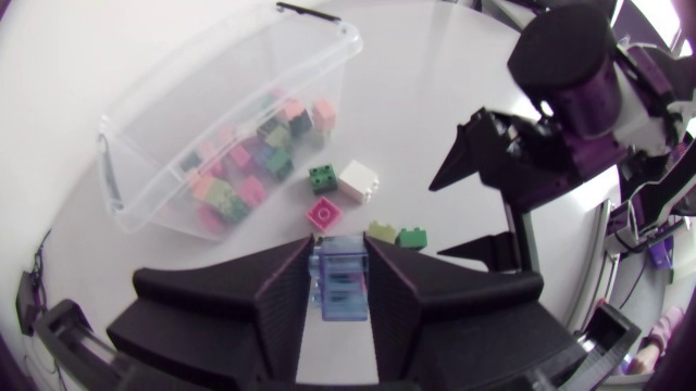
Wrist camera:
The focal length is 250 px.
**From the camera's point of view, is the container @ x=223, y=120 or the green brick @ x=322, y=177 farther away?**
The green brick

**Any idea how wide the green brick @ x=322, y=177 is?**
~3.3 cm

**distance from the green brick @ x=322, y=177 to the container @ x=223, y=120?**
~17.1 cm

